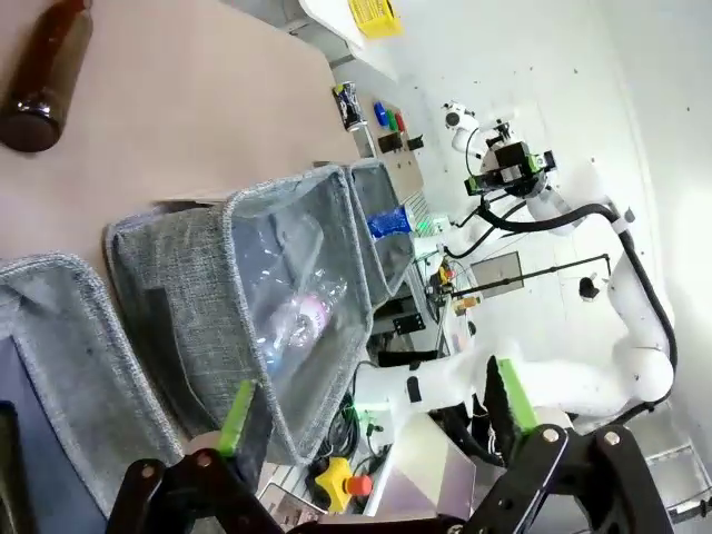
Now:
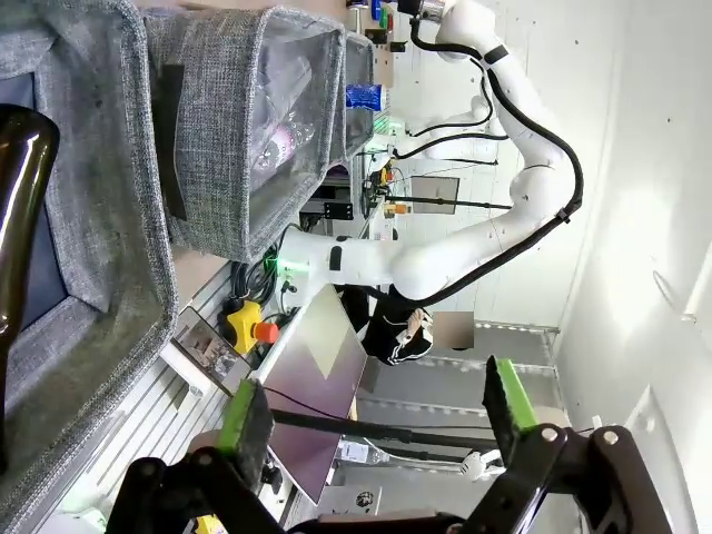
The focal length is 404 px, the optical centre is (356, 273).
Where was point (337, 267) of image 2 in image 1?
[418, 398]
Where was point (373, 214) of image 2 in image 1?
[444, 315]
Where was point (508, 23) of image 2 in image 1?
[508, 80]
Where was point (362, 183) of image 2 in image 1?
[423, 289]
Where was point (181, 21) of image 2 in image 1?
[150, 235]
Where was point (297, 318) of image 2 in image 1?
[391, 455]
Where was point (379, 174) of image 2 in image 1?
[438, 274]
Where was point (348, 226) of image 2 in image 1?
[423, 335]
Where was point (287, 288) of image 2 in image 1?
[373, 430]
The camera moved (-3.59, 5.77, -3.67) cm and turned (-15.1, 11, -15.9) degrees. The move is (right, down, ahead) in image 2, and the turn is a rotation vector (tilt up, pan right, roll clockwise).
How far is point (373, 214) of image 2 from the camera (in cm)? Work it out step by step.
In image 1: (444, 315)
Lens distortion: small
Without the rotation = (444, 315) rotated by (15.1, -11, 15.9) degrees = (366, 221)
Shift in x = 366 - 373 = -7 px, too small to triangulate
Estimated depth ≈ 215.3 cm
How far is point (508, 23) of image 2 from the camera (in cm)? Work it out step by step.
In image 1: (508, 80)
Lens distortion: too large to triangulate
Estimated depth ≈ 271.1 cm
